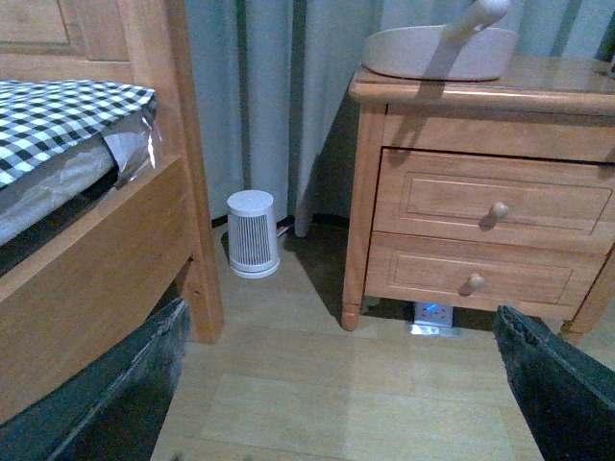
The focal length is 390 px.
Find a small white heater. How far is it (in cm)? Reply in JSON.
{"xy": [253, 237], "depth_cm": 90.5}
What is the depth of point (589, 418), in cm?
7.0
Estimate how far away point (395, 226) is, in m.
0.63
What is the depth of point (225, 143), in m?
0.91
